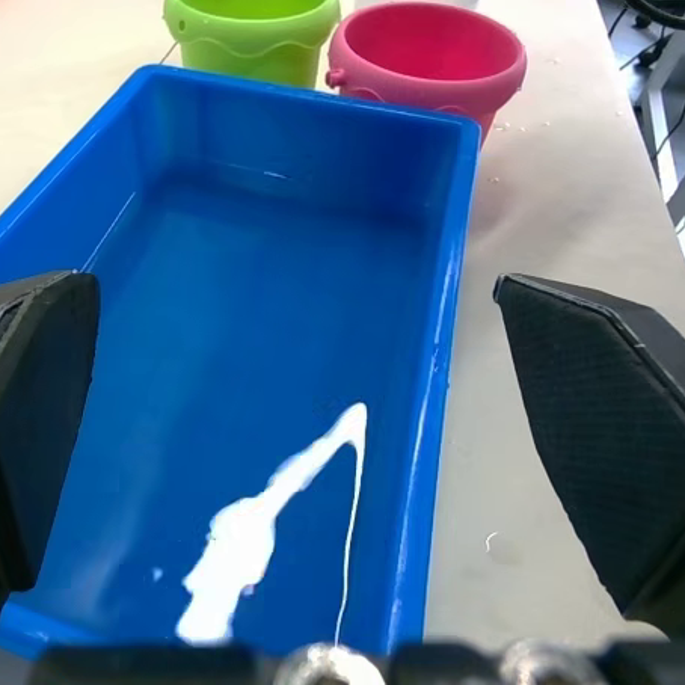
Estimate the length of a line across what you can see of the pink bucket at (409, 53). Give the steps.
Real size: about 11.0 cm
Edge pixels: (336, 30), (517, 88)
Size in the image = sqrt((517 - 336)^2 + (88 - 30)^2) = 190 px
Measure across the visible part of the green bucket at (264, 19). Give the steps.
Real size: about 10.4 cm
Edge pixels: (164, 2), (329, 31)
Size in the image = sqrt((329 - 164)^2 + (31 - 2)^2) = 168 px
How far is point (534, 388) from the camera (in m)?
0.089
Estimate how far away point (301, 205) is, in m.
0.369
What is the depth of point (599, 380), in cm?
7.2
